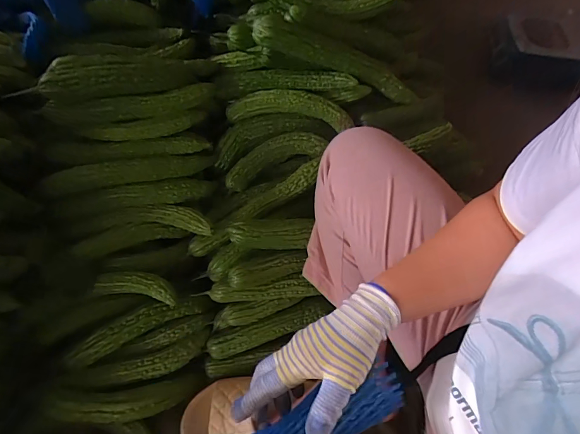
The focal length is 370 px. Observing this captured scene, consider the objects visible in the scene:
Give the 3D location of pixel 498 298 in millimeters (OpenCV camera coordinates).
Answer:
(156, 61, 279)

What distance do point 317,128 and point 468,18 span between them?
1.11 meters

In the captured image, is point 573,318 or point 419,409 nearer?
point 573,318

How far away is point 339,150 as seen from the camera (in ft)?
1.79

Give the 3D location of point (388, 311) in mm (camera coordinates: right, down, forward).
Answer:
(91, 88, 344)

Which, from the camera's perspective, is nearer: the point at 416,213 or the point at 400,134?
the point at 416,213

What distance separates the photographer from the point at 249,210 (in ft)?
2.12

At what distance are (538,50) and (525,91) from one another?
178 millimetres

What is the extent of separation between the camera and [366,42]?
0.69 metres

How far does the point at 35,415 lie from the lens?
0.55 meters

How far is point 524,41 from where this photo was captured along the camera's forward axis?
3.749 ft

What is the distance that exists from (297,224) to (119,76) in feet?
1.16

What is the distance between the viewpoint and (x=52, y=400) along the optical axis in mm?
558

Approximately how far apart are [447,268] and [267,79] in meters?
0.47

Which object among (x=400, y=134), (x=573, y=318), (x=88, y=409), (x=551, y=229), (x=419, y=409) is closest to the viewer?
(x=573, y=318)

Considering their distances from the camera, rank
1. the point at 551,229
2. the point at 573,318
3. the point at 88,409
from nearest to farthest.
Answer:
the point at 573,318, the point at 551,229, the point at 88,409

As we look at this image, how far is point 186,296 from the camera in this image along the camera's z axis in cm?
62.7

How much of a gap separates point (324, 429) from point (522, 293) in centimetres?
19.0

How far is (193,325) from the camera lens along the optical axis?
2.110 ft

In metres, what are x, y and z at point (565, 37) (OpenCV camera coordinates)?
(0.824, -0.539, 1.138)

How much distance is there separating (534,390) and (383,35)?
70.3 cm

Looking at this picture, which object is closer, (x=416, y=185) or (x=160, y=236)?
(x=416, y=185)

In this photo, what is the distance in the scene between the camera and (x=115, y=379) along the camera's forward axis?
58.5 centimetres
